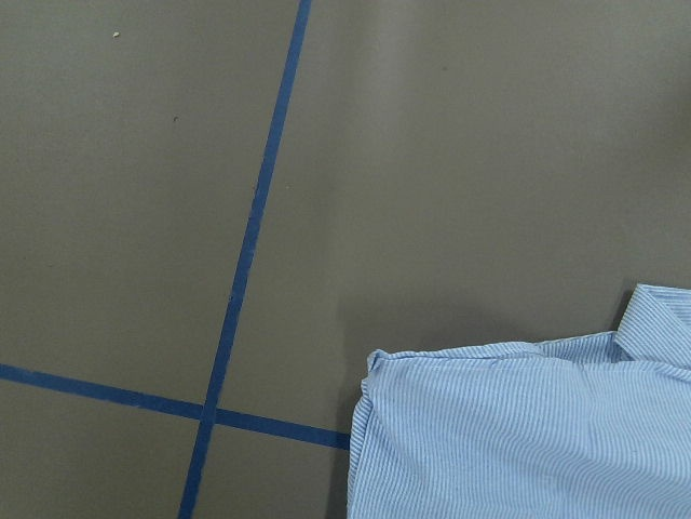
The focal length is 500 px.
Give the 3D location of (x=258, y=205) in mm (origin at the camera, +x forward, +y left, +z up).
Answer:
(369, 64, 42)

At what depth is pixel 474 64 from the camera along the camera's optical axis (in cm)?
38.6

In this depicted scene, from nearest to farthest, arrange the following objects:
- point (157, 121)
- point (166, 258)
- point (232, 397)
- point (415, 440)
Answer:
point (415, 440) < point (232, 397) < point (166, 258) < point (157, 121)

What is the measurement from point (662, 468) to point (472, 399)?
119 mm

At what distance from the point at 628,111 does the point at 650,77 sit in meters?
0.035

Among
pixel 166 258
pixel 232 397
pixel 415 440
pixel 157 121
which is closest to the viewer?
pixel 415 440

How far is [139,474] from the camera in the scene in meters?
0.331

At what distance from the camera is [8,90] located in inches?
16.03

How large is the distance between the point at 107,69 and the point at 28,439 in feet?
0.935

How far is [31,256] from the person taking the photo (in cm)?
37.1

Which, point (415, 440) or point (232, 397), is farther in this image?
point (232, 397)

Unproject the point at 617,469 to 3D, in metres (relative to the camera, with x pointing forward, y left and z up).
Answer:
(0.299, -0.162, -0.124)

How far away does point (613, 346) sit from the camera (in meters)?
0.328

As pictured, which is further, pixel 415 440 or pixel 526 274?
pixel 526 274

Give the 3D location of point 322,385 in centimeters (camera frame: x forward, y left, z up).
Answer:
(33.6, 1.6, -8.2)

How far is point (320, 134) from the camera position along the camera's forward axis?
0.380 meters

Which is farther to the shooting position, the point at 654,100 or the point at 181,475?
the point at 654,100

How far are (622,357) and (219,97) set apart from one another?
343 mm

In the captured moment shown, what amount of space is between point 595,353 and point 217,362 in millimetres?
252

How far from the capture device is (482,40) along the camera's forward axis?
1.282ft

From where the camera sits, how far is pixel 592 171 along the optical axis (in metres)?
0.360

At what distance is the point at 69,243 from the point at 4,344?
3.27 inches

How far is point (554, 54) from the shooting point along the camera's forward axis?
38.4 centimetres
